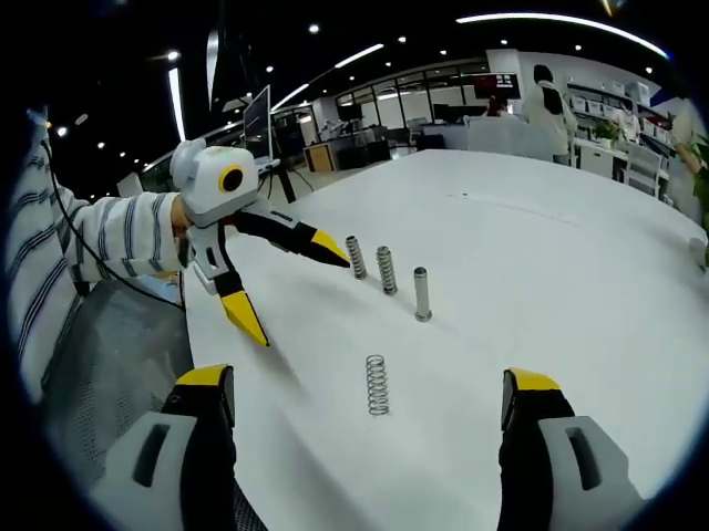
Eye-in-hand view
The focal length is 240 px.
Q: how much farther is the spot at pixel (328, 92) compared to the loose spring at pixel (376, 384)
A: About 463.5 cm.
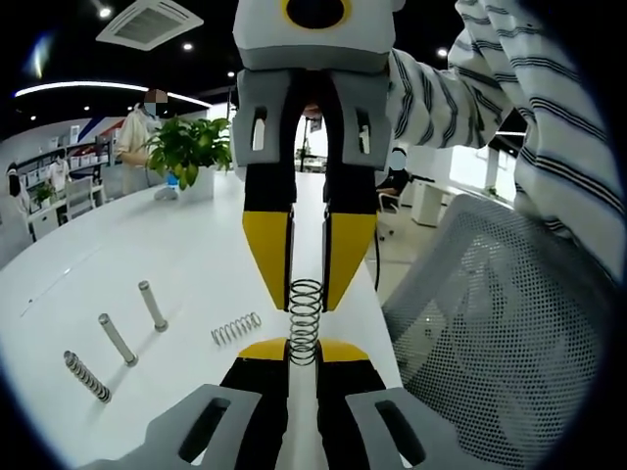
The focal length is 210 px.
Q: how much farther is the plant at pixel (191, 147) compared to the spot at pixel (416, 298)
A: About 33.3 cm.
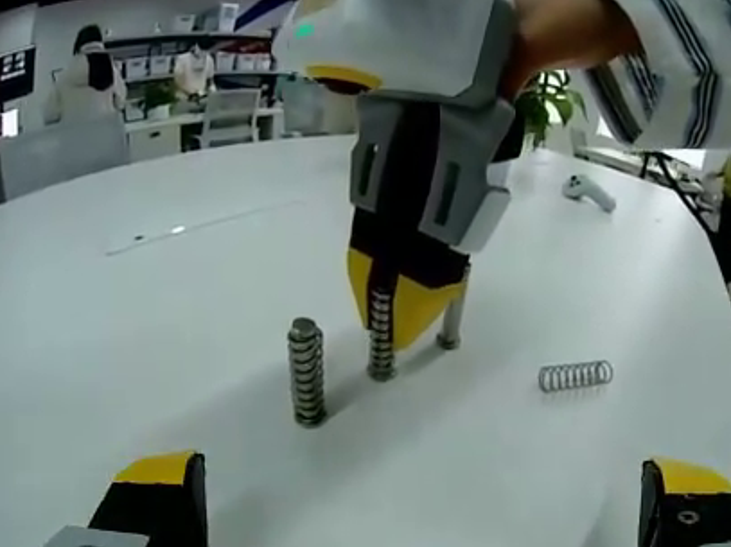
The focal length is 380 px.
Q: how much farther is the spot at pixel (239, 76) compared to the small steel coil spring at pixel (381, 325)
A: About 464.6 cm.
